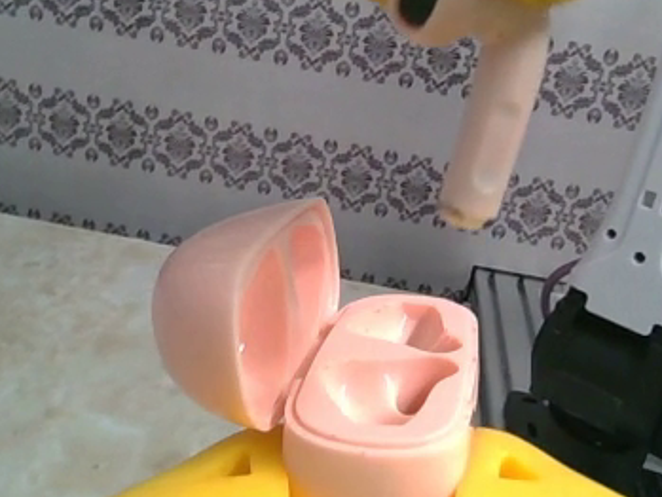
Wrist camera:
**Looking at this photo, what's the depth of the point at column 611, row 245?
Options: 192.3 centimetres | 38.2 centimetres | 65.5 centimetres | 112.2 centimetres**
38.2 centimetres

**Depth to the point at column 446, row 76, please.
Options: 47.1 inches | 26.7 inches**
26.7 inches

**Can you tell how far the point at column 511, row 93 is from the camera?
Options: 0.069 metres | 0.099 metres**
0.069 metres

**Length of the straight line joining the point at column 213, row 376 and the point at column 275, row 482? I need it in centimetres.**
1.3 centimetres

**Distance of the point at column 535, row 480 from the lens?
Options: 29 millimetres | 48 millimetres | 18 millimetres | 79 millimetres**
79 millimetres

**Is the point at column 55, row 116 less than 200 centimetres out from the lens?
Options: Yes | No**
Yes

